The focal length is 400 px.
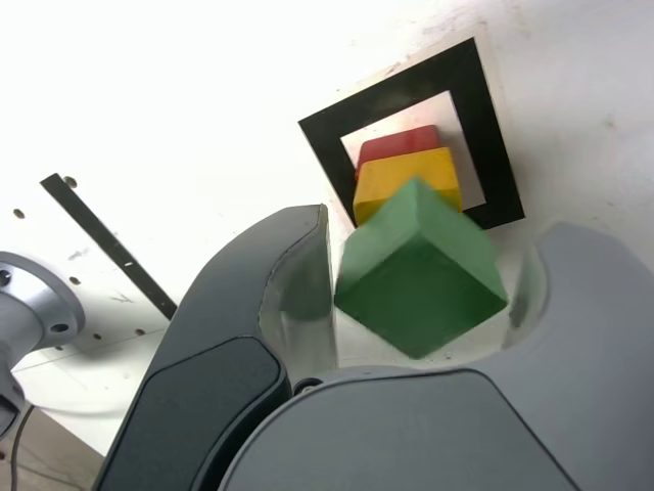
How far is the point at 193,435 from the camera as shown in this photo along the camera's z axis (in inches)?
2.37

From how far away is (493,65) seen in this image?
0.191 metres

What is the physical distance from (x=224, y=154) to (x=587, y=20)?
19.4 cm

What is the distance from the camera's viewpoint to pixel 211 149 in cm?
24.1

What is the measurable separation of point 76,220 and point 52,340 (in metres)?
0.136

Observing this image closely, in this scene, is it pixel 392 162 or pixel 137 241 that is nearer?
pixel 392 162

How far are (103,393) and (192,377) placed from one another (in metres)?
0.446

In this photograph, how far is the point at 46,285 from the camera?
1.072ft

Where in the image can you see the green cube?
(420, 271)

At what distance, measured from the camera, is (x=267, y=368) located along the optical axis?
0.068 metres

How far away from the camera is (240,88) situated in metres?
0.217

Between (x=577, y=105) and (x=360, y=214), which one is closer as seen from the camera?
(x=360, y=214)

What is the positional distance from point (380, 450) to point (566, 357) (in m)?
0.033

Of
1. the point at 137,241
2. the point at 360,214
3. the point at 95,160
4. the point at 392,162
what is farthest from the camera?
the point at 137,241

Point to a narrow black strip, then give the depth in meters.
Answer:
(102, 239), 0.299 meters

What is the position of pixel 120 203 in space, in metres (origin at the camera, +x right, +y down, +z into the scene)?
(-0.142, -0.030, 0.276)

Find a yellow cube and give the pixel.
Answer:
[403,178]

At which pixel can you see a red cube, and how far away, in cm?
[399, 144], 20.6 cm

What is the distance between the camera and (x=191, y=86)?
0.221 m

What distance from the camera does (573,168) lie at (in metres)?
0.213

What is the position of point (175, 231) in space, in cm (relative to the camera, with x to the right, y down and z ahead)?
(-10.6, -1.0, 28.3)
